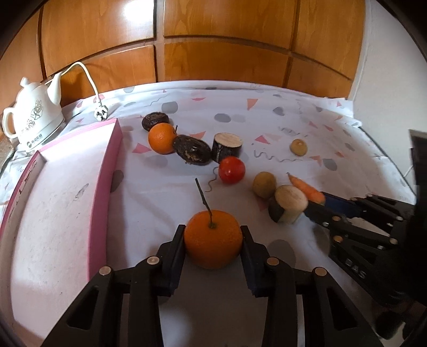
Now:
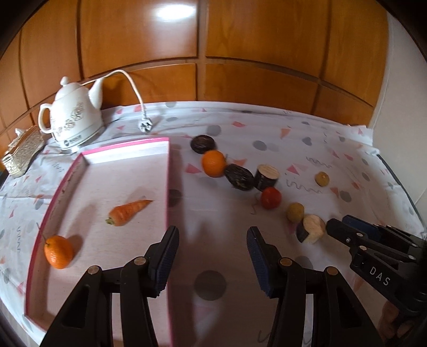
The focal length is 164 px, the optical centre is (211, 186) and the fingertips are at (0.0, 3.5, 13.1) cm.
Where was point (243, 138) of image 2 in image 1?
[203, 112]
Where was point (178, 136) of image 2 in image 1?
[131, 118]
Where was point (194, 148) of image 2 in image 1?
[145, 127]
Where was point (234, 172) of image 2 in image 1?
[182, 143]
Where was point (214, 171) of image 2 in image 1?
[161, 146]
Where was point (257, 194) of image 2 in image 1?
[216, 167]
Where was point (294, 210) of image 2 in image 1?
[262, 181]
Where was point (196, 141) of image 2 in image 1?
[147, 119]
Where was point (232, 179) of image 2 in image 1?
[179, 151]
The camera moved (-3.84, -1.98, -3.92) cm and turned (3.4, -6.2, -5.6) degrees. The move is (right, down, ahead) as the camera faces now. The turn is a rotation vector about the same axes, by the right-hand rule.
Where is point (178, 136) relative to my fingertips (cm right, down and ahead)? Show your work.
Match in image 1: (131, 118)
Lens distortion: too large to triangulate
Depth ≈ 31.4 cm
Right of the camera ≈ -6.6 cm
Down from the camera ≈ -10.0 cm
From the fingertips = (right, down, depth) − fingertips = (-6.6, -10.0, 31.4) − (0.0, 3.5, 13.1) = (-6.6, -13.5, 18.3) cm
Between the fingers? no
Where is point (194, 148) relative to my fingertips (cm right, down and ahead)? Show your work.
Match in image 1: (145, 127)
Lens distortion: too large to triangulate
Depth ≈ 28.0 cm
Right of the camera ≈ -3.1 cm
Down from the camera ≈ -6.6 cm
From the fingertips = (right, down, depth) − fingertips = (-3.1, -6.6, 28.0) − (0.0, 3.5, 13.1) = (-3.1, -10.1, 14.9) cm
Between the fingers? no
